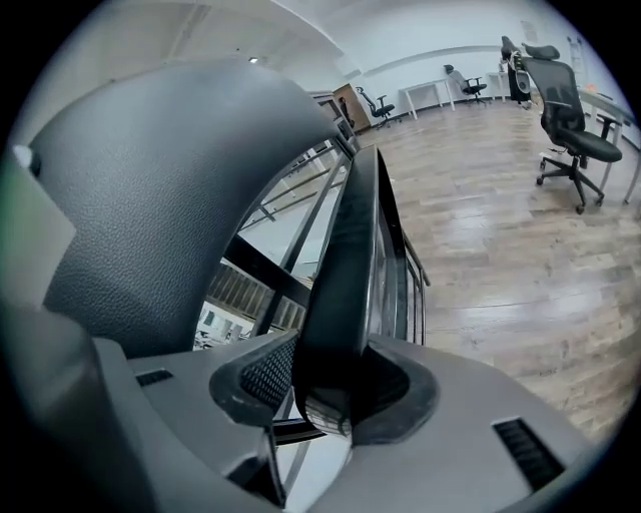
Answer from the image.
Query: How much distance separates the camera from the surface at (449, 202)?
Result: 92.3 centimeters.
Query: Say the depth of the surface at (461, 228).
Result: 77.6 centimeters.
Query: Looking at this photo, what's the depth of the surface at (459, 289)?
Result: 62.4 centimeters.
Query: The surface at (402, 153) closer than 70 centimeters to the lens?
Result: No.
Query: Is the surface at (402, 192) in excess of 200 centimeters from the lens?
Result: No.
